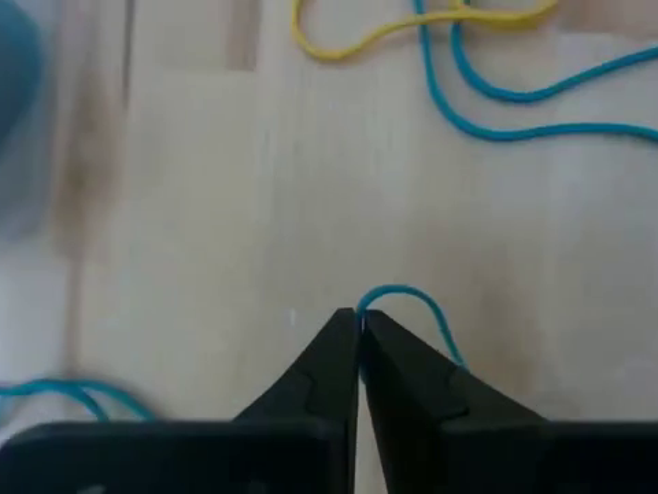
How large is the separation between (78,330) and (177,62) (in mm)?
94

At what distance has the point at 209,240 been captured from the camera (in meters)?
0.140

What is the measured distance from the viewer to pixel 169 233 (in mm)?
142

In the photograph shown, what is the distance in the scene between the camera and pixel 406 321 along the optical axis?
13.1 centimetres

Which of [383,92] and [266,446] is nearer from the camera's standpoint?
[266,446]

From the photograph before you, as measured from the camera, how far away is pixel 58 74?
14.9cm

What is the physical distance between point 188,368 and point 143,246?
0.138 feet

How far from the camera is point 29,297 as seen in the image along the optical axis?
0.149 meters

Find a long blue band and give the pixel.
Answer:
(577, 102)

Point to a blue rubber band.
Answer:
(406, 305)

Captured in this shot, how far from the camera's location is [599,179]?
0.407 ft

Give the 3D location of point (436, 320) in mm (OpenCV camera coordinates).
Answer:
(31, 21, 130)

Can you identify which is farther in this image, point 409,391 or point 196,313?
point 196,313

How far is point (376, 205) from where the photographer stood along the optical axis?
13.3cm

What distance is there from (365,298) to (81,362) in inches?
3.85

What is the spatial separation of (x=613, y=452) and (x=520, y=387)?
0.326 ft

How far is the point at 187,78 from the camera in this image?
142mm

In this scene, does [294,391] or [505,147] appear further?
[505,147]

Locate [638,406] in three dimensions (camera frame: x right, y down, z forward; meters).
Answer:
(0.085, 0.044, 0.122)
